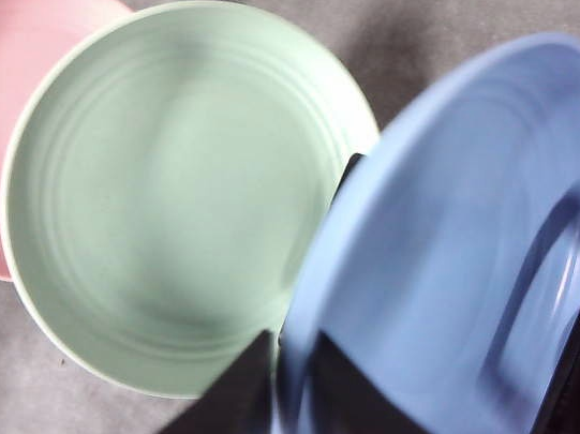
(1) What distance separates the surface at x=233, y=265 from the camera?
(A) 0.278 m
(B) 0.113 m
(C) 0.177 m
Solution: A
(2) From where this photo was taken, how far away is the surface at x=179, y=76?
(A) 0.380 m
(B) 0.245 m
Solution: B
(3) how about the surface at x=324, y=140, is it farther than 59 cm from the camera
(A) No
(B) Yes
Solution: A
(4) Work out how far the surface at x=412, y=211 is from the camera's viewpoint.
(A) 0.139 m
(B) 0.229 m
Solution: A
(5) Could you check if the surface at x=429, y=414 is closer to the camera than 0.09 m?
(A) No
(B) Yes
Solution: A
